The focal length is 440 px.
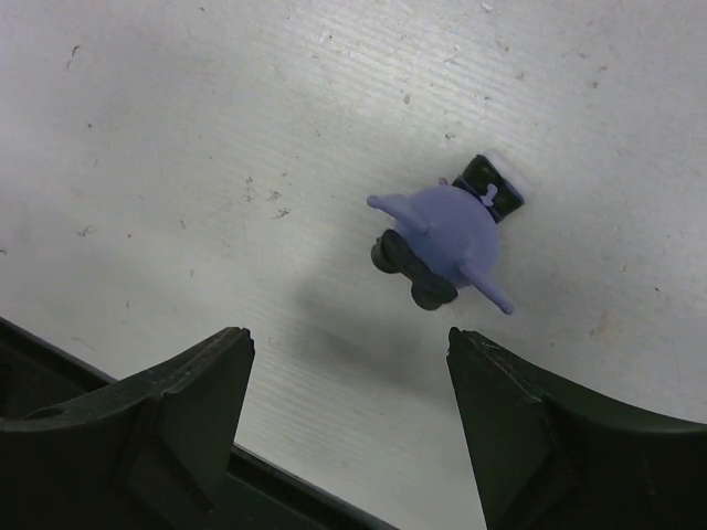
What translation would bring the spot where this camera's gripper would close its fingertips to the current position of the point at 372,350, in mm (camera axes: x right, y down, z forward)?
(12, 18, 33)

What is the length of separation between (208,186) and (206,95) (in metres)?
0.036

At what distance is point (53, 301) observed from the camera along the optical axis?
0.704 feet

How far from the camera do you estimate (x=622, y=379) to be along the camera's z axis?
163mm

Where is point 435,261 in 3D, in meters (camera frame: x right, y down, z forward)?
(0.026, -0.001, 0.132)

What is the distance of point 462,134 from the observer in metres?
0.157

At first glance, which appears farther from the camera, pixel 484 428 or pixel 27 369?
pixel 27 369

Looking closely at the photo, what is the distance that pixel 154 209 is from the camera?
191mm

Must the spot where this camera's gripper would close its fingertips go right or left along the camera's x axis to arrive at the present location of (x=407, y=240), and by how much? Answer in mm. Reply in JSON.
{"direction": "right", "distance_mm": 20}

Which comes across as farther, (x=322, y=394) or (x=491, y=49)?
(x=322, y=394)

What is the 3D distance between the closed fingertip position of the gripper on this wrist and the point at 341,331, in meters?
0.036

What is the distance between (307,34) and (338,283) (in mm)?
96

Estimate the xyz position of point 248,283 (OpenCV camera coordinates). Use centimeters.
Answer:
(-4.5, 0.8, 18.8)

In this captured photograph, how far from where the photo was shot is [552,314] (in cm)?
16.3

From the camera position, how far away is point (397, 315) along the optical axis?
177mm

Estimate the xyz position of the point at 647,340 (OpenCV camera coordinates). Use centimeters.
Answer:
(10.9, 2.8, 15.8)

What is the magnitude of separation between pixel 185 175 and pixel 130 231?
3.9 centimetres

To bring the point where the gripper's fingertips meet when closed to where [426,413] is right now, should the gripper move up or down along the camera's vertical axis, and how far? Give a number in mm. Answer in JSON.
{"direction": "down", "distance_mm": 45}

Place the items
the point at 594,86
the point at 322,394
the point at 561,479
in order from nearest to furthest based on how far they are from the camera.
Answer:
the point at 561,479
the point at 594,86
the point at 322,394

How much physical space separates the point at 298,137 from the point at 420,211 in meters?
0.065

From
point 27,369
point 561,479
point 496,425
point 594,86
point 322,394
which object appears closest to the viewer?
point 561,479

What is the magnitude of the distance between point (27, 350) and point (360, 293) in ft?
0.598

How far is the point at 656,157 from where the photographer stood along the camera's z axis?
14.5cm

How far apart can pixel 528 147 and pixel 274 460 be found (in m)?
0.176

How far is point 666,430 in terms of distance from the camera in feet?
0.185

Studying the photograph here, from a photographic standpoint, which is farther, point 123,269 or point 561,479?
point 123,269

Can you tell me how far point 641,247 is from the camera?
152 mm
